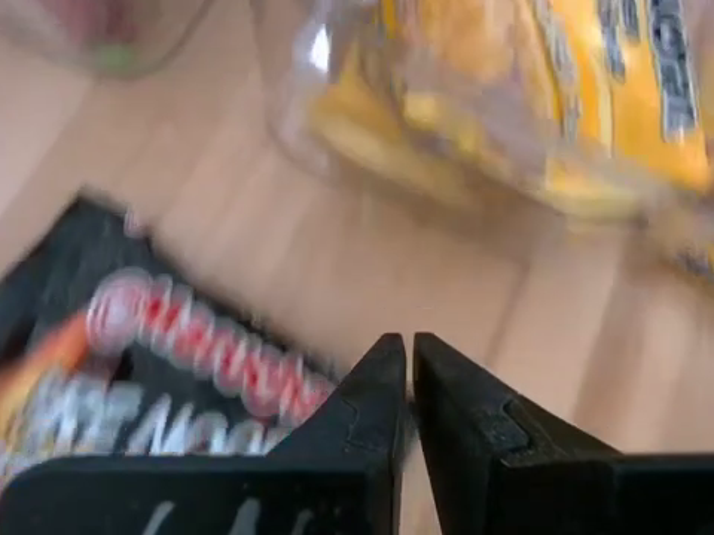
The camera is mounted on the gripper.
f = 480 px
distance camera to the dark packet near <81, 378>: 14.3cm
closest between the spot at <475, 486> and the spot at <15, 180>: The spot at <475, 486>
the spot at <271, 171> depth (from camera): 19.2cm
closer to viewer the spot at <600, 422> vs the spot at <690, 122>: The spot at <690, 122>
